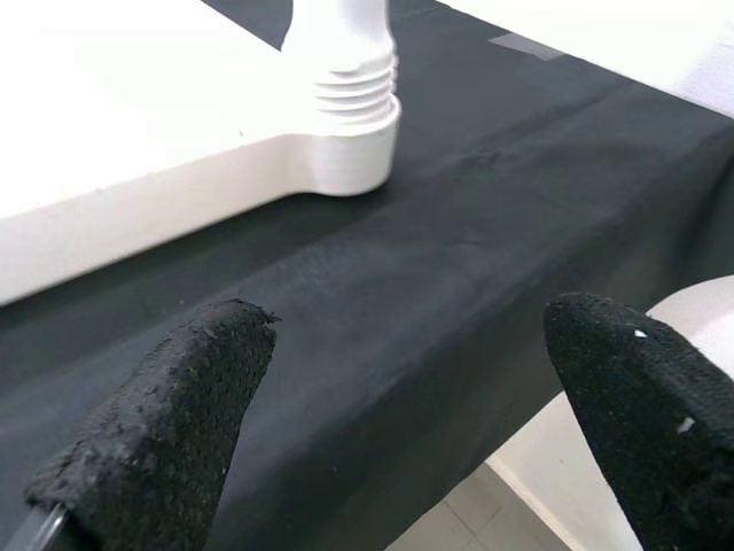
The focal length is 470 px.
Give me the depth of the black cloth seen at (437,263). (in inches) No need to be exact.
It's 9 in away.
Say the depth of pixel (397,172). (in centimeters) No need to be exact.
It's roughly 27 cm from the lens.
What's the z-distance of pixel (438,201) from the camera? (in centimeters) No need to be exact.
Somewhere near 25 cm.
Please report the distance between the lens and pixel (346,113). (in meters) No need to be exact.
It's 0.22 m away.
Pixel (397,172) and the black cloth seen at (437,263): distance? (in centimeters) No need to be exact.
About 7 cm.
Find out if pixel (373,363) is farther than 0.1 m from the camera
yes
